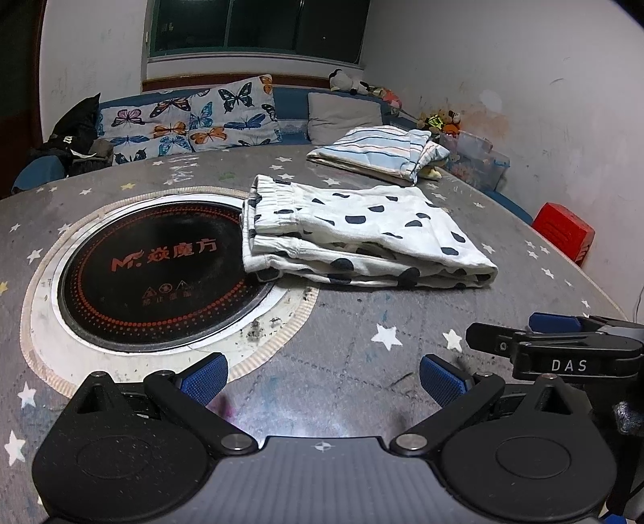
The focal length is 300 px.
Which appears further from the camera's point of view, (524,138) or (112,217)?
(524,138)

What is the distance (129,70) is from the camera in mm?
1211

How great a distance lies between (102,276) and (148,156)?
1.462 metres

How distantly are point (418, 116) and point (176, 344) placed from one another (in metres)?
2.404

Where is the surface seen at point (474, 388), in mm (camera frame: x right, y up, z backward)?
(47, -34, -82)

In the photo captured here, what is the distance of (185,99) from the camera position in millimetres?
1384

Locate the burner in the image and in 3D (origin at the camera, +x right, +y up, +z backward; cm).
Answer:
(160, 274), at (-14.8, 0.7, -24.0)

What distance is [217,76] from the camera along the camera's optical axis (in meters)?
1.680

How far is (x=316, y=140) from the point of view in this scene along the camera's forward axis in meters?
1.842

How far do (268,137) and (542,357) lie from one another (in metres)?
1.890

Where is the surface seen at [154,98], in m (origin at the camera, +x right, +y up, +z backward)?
(-1.011, 1.089, -1.309)

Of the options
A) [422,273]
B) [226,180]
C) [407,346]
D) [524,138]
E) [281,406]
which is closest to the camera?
[281,406]

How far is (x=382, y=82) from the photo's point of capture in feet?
7.280

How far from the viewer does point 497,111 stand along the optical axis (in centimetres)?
140.5

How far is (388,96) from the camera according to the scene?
204.2 cm

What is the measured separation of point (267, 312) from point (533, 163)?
5.842 feet

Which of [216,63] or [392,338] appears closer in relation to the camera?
[392,338]

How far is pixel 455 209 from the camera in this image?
17.72 inches
